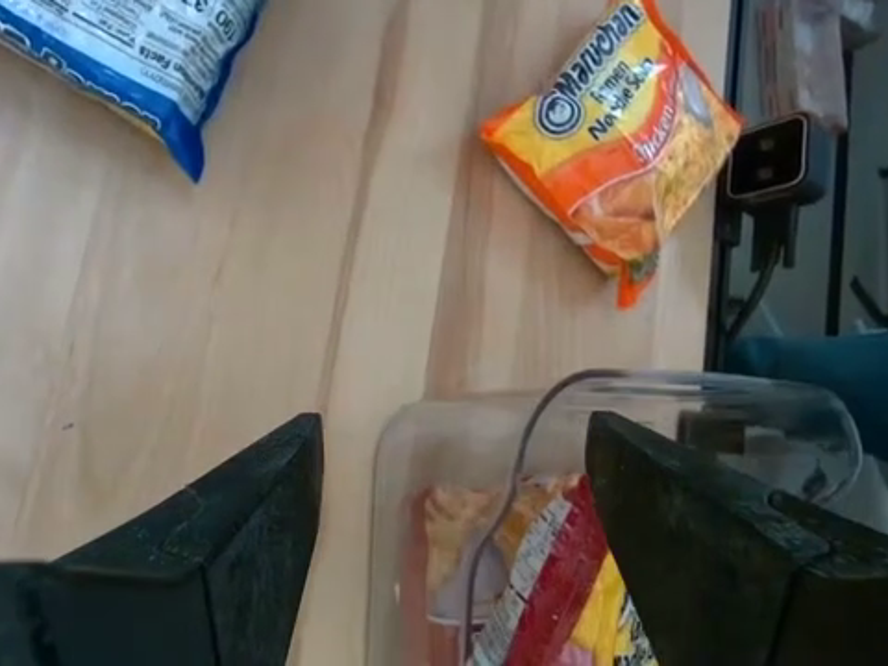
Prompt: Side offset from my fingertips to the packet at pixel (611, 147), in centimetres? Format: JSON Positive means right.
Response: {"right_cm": 8.5}

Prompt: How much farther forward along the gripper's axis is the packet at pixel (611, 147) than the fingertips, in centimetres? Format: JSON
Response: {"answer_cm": 19.4}

